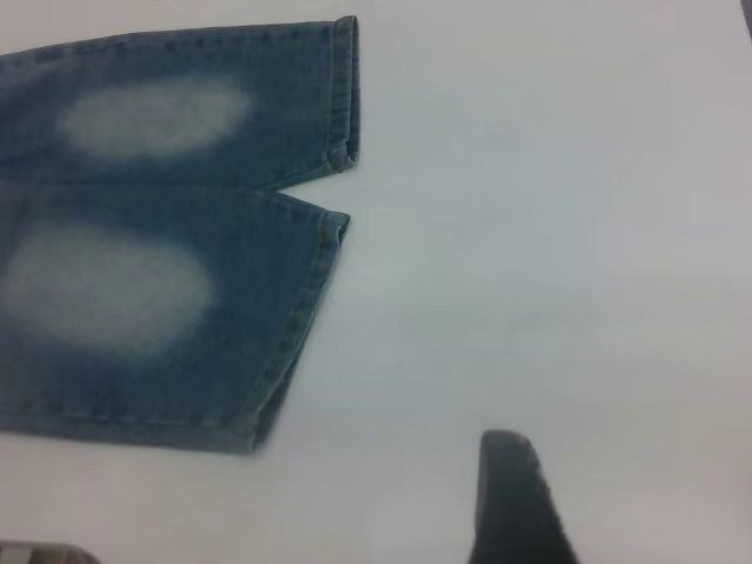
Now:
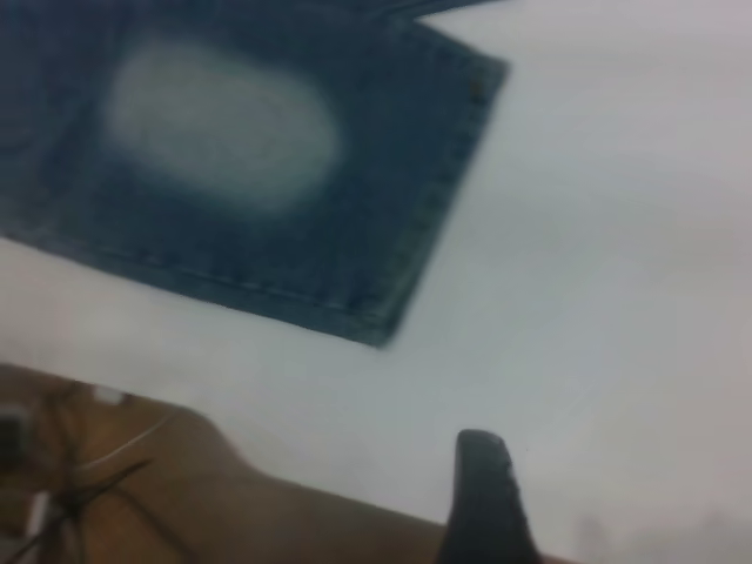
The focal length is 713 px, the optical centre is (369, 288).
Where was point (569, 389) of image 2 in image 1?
[424, 465]
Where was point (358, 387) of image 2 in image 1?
[235, 495]
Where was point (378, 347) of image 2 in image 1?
[252, 454]
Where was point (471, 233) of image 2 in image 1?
[329, 346]
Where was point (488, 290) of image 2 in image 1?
[347, 391]
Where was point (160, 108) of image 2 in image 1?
[50, 281]
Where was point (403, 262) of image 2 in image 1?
[271, 378]
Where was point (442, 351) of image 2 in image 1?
[311, 450]
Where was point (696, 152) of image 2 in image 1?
[500, 262]
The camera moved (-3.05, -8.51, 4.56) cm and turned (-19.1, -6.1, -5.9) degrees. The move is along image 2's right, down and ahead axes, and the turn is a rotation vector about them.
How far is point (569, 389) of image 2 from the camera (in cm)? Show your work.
Match in image 1: (424, 465)
Lens distortion: small
Without the rotation = (424, 465) rotated by (19.1, 6.1, 5.9) degrees = (493, 233)
Disparity in y = 233 − 389 = -156 px
Pixels from centre = 233 − 288 = -55 px
Depth = (focal length × move down − pixels from centre × move ahead) / disparity = (713 × (-8.51) − (-55) × 4.56) / (-156) = (-6067.63 − (-250.8)) / (-156) = -5816.83 / (-156) = 37.3 cm
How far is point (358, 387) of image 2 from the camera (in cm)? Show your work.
Match in image 1: (235, 495)
Lens distortion: small
Without the rotation = (235, 495) rotated by (19.1, 6.1, 5.9) degrees = (309, 241)
Disparity in y = 241 − 387 = -146 px
Pixels from centre = 241 − 288 = -47 px
Depth = (focal length × move down − pixels from centre × move ahead) / disparity = (713 × (-8.51) − (-47) × 4.56) / (-146) = (-6067.63 − (-214.32)) / (-146) = -5853.31 / (-146) = 40.1 cm
